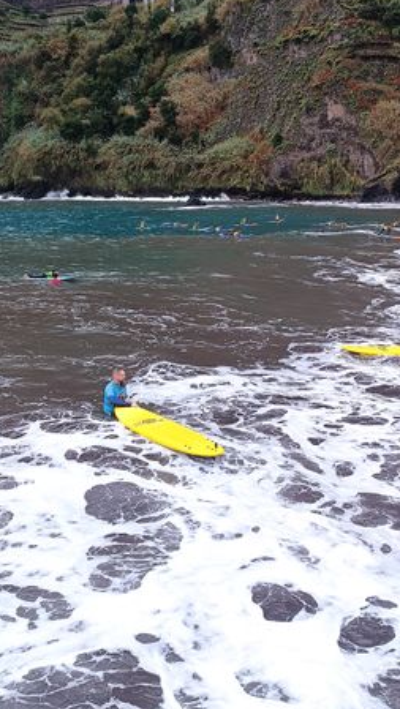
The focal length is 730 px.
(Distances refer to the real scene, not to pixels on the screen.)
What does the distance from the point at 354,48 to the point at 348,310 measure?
4482 cm

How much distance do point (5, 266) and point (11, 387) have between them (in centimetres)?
1602

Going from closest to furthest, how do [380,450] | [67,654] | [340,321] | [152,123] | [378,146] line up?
1. [67,654]
2. [380,450]
3. [340,321]
4. [378,146]
5. [152,123]

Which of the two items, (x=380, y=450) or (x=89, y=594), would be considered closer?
(x=89, y=594)

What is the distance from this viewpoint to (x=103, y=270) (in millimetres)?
28921

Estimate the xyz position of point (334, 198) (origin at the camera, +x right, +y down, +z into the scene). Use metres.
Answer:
(10.76, -12.54, 58.42)

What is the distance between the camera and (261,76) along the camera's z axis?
6428 centimetres

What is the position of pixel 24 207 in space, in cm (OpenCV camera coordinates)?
(-1451, -1214, 5935)

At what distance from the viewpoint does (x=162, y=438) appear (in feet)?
40.1

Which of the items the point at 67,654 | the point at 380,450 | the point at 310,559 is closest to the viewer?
the point at 67,654

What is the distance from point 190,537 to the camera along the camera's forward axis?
30.7ft

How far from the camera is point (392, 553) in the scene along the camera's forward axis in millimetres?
9048

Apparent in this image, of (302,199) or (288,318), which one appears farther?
(302,199)

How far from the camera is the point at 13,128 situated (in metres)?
76.4

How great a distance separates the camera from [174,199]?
64.0 meters

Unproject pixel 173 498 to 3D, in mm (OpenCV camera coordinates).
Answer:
(-383, 2000, 10506)

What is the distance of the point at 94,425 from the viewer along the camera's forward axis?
13.1 metres

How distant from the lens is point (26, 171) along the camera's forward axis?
228 feet

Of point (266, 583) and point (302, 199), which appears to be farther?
point (302, 199)

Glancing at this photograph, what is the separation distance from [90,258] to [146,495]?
22.9 m

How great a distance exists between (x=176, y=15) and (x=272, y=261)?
2198 inches

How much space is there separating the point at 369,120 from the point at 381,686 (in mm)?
54957

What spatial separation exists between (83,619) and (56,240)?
32.0 metres
